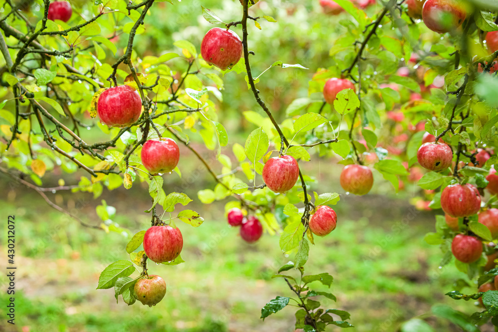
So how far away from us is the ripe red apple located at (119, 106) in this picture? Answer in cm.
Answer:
Close to 73.6 cm.
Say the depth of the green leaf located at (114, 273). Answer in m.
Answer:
Roughly 0.742 m.
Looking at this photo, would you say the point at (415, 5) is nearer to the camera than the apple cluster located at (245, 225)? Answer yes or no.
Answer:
Yes
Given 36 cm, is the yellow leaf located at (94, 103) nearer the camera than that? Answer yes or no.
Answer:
No
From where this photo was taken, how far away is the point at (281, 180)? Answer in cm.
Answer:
I'd say 75.3 cm.
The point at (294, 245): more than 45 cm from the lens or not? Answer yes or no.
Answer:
Yes
